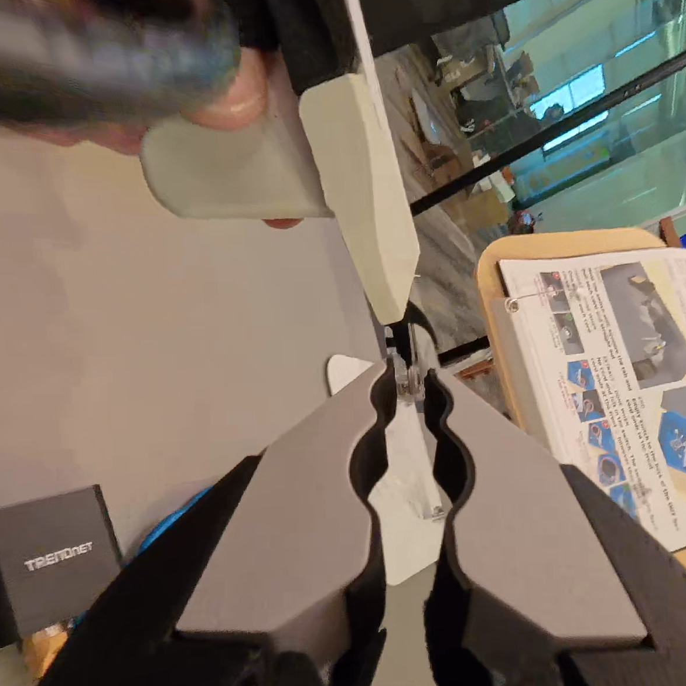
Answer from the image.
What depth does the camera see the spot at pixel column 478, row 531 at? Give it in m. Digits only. 0.072
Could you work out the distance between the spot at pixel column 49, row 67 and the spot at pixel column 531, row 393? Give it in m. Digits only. 0.373
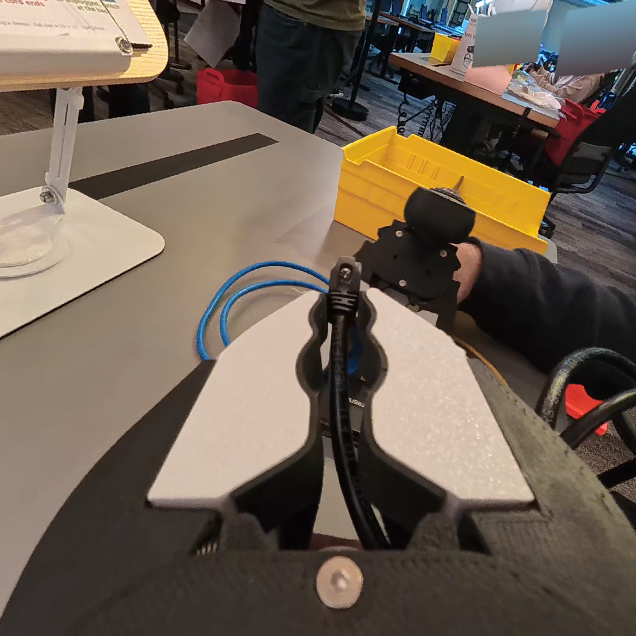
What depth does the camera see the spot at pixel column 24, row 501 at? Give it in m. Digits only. 0.224
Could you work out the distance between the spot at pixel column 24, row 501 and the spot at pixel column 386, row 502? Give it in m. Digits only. 0.247
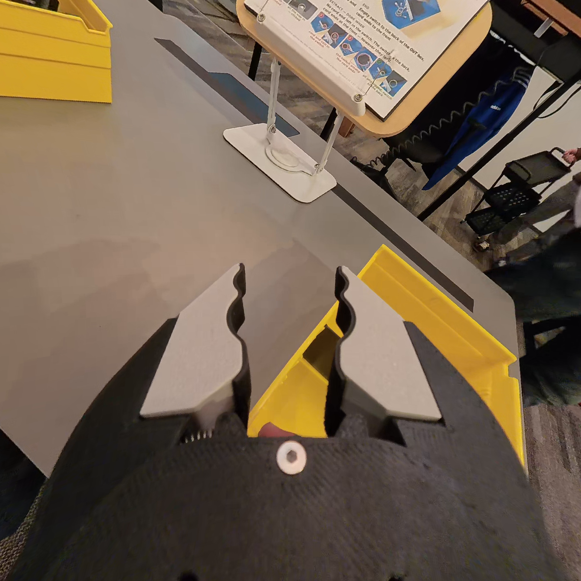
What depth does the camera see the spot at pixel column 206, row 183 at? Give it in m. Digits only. 0.395
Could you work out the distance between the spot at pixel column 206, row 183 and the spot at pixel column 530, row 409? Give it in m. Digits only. 2.182
